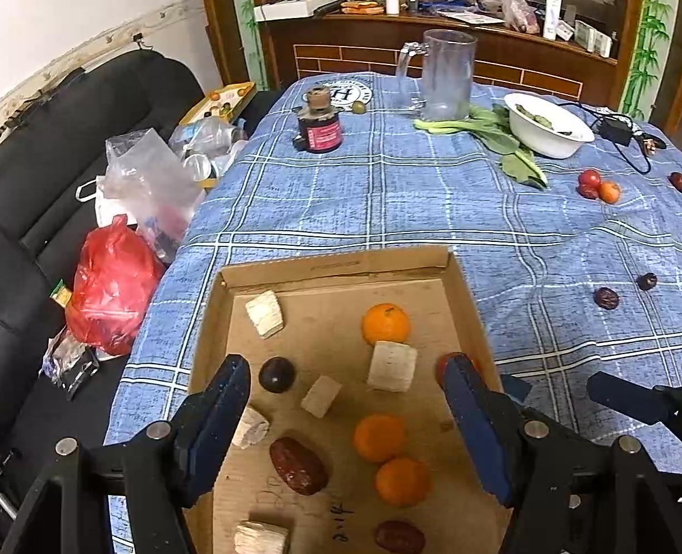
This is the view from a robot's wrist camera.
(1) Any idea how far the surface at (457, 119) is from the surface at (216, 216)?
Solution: 38.2 cm.
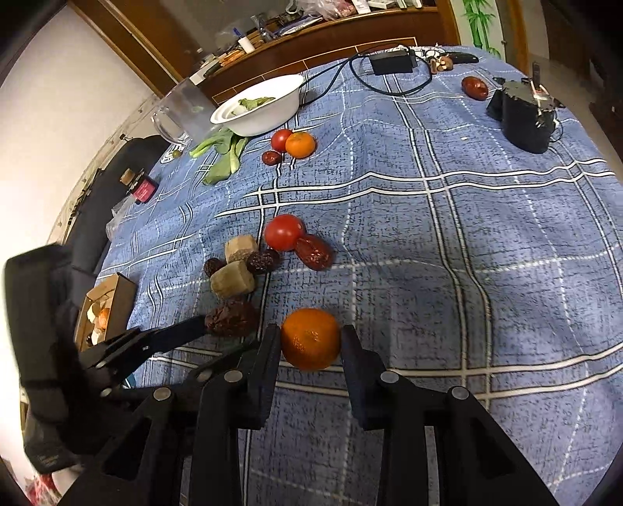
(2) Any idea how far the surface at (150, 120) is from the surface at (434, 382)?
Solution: 184.1 cm.
